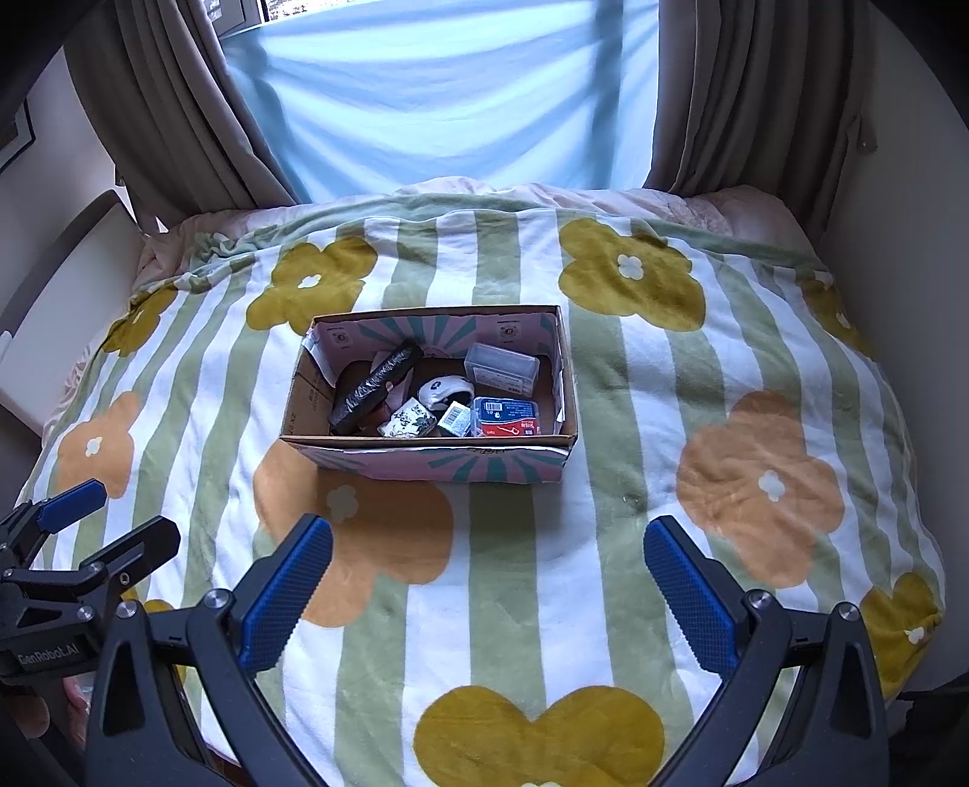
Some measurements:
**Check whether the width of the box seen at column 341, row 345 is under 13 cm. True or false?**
False

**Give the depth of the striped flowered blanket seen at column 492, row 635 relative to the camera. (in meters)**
0.335

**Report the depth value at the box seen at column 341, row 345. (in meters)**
0.484

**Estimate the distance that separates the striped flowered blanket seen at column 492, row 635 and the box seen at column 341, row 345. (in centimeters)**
41.2

